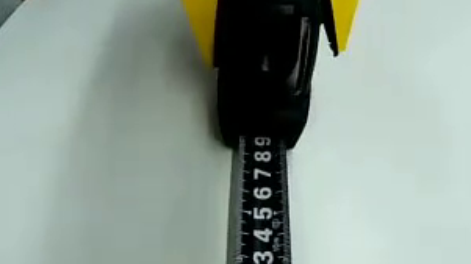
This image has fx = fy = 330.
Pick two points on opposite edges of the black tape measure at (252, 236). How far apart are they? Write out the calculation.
Actual span ≈ 2.4 cm
Endpoints: (230, 237), (289, 235)
Apparent span = √((289 - 230)² + (237 - 235)²) = 59 px
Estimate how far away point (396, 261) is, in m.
0.14
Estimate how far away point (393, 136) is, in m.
0.18
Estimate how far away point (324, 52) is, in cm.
22.4
